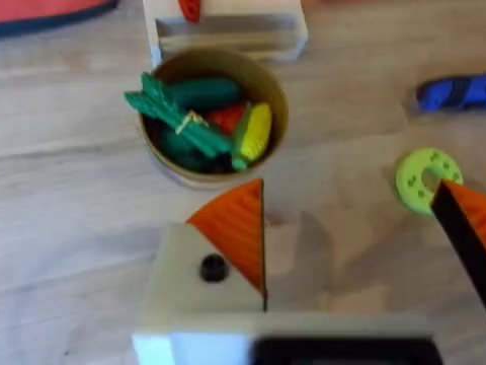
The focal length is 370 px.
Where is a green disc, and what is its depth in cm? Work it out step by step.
Location: (427, 158)
Edges: (403, 202), (448, 155)
Size in the image = √((448 − 403)² + (202 − 155)²) = 65 px
Real size ≈ 8.8 cm
Depth = focal length × real size ÷ size in the image = 370 × 8.8 ÷ 65 = 50.1 cm
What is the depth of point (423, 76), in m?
0.54
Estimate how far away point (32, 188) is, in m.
0.40
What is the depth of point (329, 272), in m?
0.43
